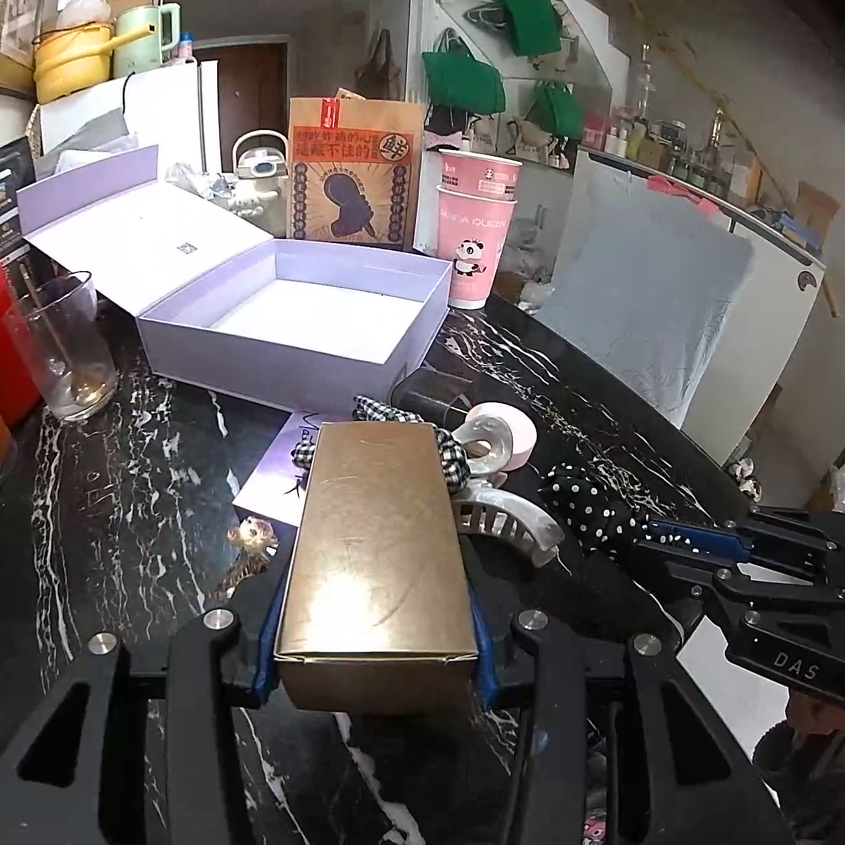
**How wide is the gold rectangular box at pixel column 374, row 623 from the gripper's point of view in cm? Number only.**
4.3

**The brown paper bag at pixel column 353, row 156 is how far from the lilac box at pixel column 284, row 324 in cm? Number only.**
21.5

